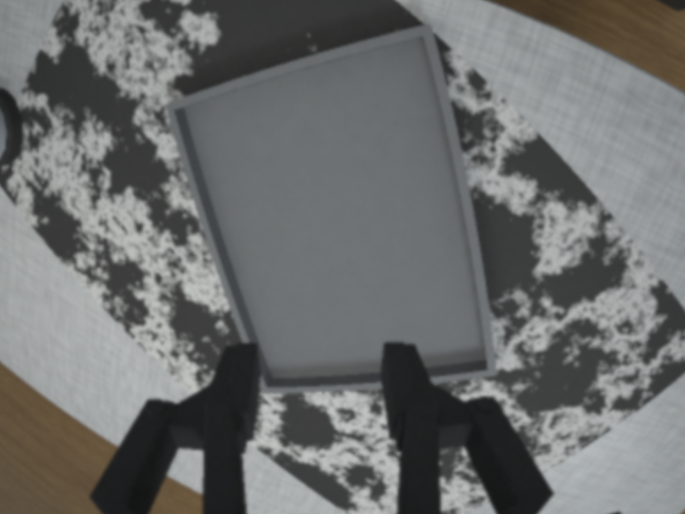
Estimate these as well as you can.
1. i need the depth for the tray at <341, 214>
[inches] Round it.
Estimated at 14 in.
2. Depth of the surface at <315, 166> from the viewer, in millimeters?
Its depth is about 340 mm.
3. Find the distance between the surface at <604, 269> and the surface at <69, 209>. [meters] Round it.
Estimated: 0.50 m.
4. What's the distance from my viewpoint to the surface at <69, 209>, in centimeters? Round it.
Roughly 42 cm.
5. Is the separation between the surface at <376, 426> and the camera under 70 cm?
yep
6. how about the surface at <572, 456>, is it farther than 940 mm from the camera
nope
